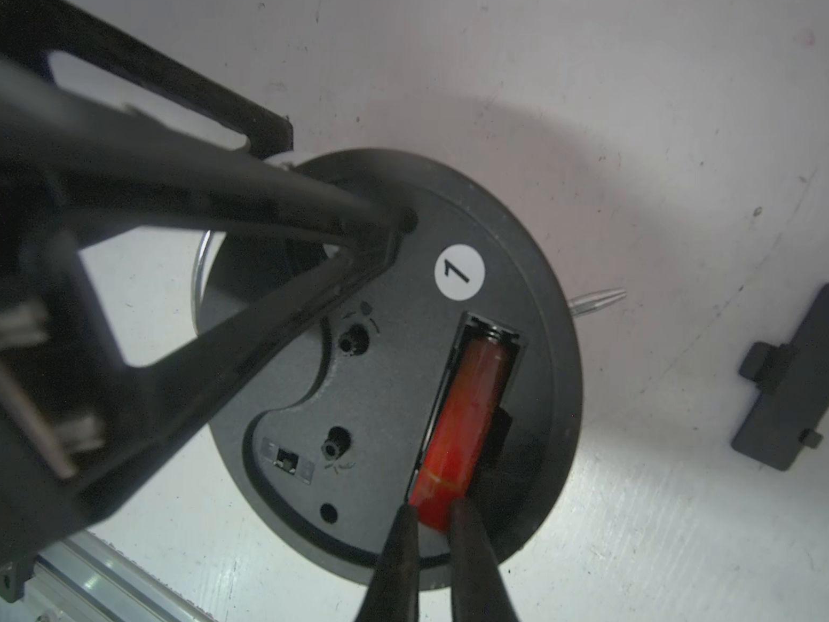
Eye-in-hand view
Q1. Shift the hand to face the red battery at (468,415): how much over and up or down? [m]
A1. Right 0.015 m, up 0.024 m

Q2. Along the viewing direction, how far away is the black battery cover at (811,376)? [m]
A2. Approximately 0.109 m

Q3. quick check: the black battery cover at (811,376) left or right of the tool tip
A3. Right

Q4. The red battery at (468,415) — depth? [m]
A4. Approximately 0.094 m

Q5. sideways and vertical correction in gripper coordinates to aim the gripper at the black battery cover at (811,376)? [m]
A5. Right 0.121 m, up 0.024 m

